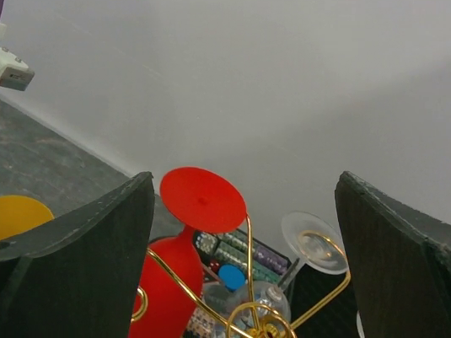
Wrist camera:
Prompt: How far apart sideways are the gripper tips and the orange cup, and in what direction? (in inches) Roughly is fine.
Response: left 11

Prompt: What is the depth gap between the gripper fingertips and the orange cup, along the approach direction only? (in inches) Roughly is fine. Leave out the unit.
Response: 5

